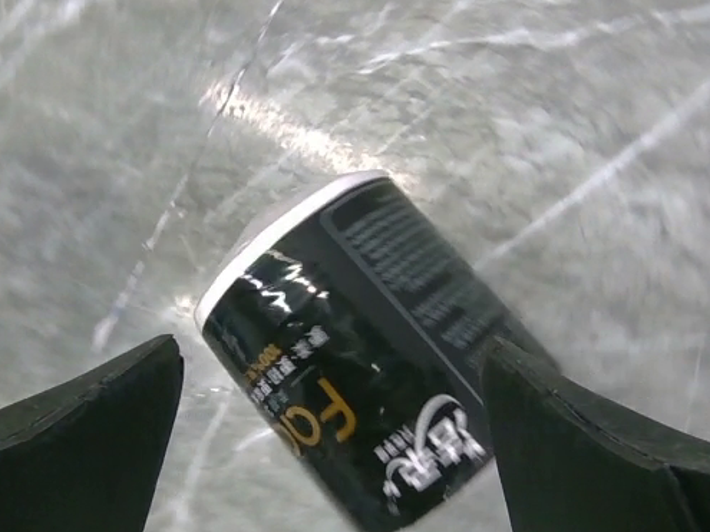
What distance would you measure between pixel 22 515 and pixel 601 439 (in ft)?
0.274

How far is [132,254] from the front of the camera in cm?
30.3

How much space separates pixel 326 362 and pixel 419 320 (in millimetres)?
33

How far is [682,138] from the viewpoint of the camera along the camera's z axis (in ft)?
0.824

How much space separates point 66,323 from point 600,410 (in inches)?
11.68

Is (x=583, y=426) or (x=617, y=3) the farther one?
(x=617, y=3)

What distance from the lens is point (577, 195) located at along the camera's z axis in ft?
0.849

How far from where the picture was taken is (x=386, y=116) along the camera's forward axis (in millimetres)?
279

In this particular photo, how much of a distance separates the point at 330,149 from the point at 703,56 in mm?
173

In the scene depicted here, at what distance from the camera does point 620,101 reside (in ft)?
0.844

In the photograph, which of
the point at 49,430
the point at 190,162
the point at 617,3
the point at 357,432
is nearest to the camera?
the point at 49,430

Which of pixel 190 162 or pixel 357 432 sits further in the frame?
pixel 190 162

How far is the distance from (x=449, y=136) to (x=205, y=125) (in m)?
0.127

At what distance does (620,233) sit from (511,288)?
54 millimetres

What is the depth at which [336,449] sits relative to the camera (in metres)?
0.175

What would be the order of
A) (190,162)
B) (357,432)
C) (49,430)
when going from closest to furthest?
(49,430) → (357,432) → (190,162)

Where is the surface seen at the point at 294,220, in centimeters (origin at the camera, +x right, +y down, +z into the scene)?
(-2.0, -1.5, 18.7)

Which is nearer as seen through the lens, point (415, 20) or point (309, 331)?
point (309, 331)

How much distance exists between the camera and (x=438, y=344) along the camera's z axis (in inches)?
7.13

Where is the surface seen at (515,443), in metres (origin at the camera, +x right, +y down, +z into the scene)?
(0.033, 0.037, 0.117)

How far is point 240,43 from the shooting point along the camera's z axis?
296 millimetres

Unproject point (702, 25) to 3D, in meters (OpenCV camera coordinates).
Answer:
(0.154, -0.107, 0.252)

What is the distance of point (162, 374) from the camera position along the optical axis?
134mm
